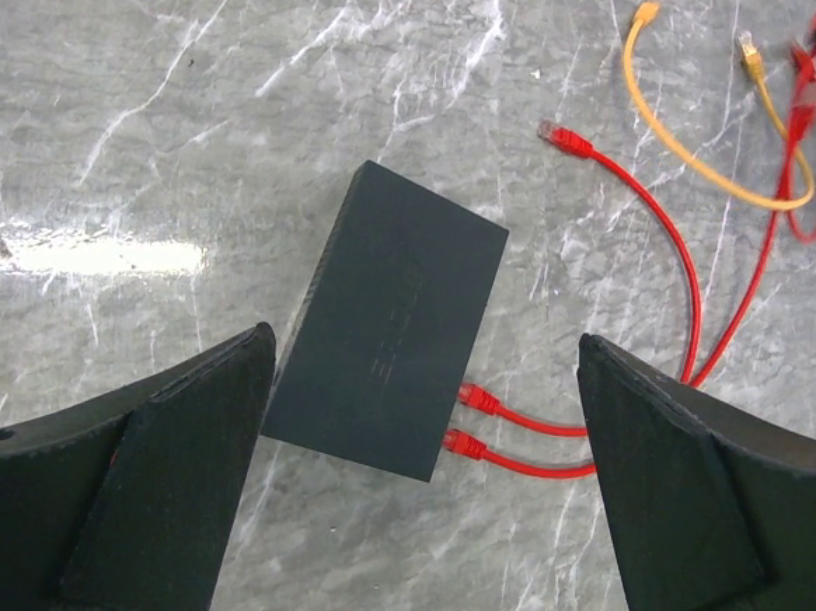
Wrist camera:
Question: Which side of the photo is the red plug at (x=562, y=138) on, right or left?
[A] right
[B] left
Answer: A

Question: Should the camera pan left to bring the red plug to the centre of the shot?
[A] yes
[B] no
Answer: B

